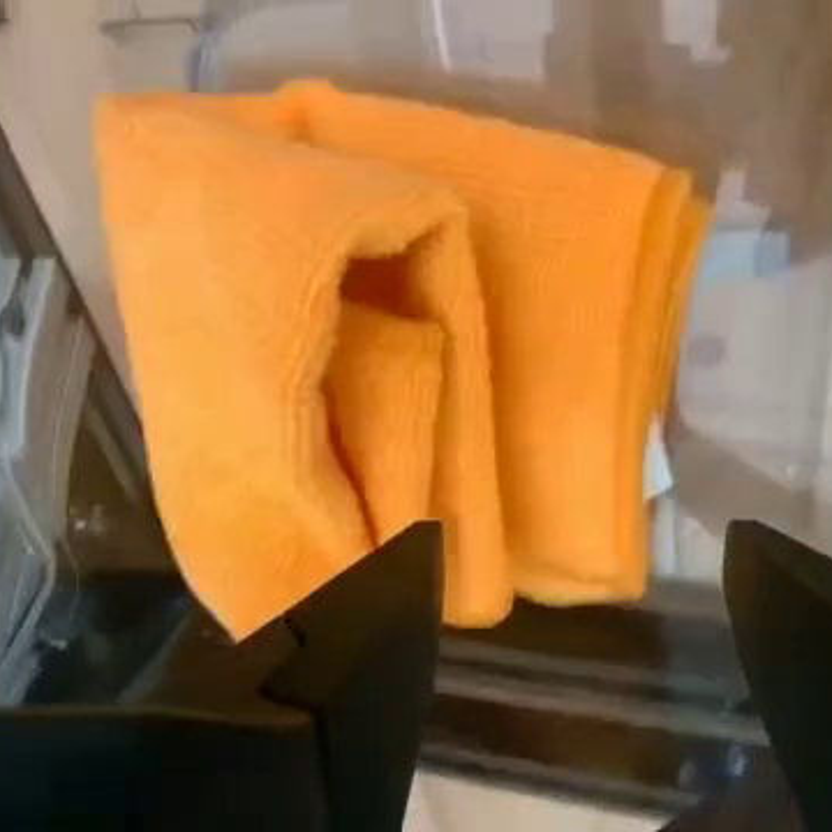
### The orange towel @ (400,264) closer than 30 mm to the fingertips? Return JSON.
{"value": false}

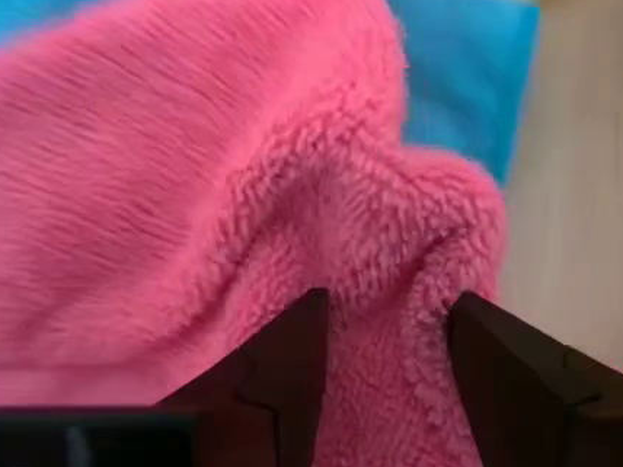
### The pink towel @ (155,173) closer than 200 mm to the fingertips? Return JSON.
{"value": true}

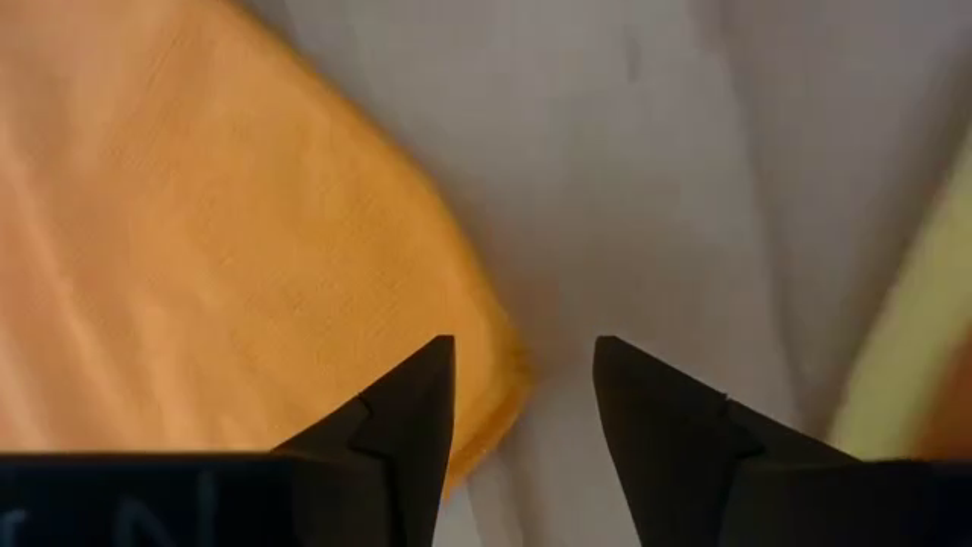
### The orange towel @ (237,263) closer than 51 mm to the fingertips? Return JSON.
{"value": false}

